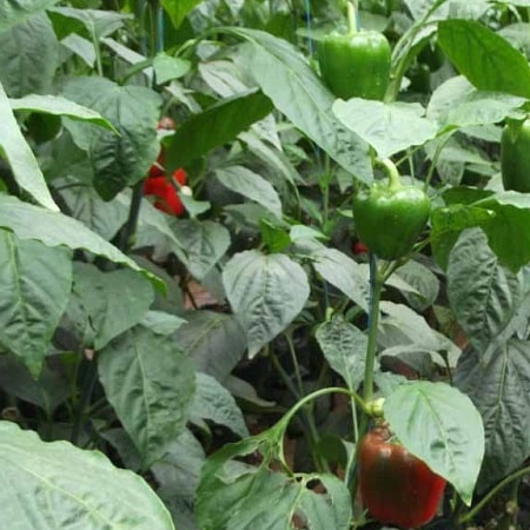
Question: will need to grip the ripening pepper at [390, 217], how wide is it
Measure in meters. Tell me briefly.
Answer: 0.07 metres wide.

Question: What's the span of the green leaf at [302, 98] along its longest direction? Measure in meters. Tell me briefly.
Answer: I'd guess 0.19 metres.

